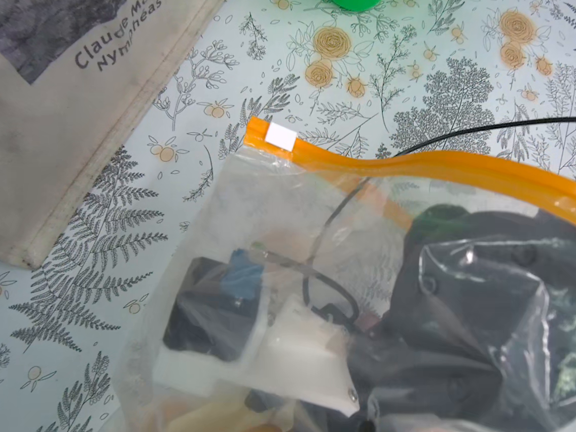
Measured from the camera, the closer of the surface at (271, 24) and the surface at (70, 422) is the surface at (70, 422).
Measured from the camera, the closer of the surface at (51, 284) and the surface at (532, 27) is the surface at (51, 284).
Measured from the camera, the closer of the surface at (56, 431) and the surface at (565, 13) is the surface at (56, 431).
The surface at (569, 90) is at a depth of 33.5 cm.
